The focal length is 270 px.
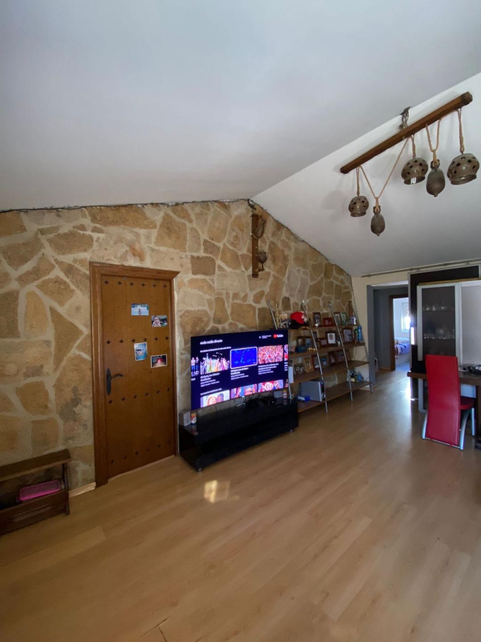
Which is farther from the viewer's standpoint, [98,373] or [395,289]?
[395,289]

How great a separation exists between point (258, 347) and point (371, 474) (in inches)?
64.2

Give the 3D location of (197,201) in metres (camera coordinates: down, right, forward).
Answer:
(-1.33, -0.48, 2.99)

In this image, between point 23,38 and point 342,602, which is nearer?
point 23,38

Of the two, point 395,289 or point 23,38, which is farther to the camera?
point 395,289

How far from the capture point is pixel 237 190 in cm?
297

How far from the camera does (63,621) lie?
4.31 feet

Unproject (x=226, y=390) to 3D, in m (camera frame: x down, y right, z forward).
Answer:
(0.75, -0.15, 2.93)

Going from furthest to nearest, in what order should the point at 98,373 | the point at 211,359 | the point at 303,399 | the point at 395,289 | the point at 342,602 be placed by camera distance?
1. the point at 395,289
2. the point at 303,399
3. the point at 211,359
4. the point at 98,373
5. the point at 342,602

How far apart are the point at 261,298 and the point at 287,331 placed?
0.57 metres

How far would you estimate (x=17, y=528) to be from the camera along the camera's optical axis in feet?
6.23

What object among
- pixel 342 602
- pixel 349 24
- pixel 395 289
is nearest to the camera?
pixel 349 24

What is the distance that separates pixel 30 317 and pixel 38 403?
67 cm

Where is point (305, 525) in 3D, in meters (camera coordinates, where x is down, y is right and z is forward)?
(1.41, 0.45, 1.85)

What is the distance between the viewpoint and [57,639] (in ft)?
4.07

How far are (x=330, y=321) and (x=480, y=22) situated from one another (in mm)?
3573

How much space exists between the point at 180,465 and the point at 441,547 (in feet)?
6.84

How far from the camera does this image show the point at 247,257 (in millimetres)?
3484

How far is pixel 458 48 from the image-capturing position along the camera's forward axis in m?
1.41

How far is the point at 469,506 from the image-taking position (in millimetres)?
1988

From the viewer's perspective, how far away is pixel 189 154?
71.5 inches

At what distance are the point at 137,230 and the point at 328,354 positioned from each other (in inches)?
137

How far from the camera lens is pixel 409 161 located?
1.92 meters
